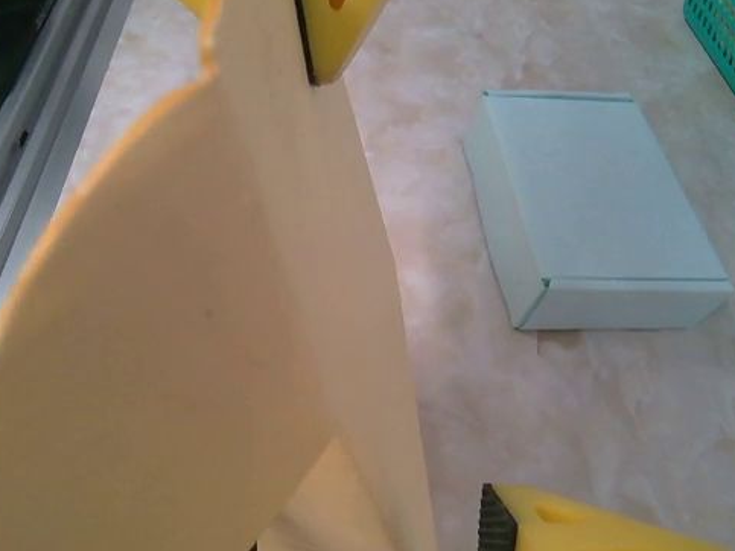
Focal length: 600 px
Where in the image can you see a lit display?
Not in the image.

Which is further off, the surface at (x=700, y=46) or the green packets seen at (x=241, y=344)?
Green packets not found.

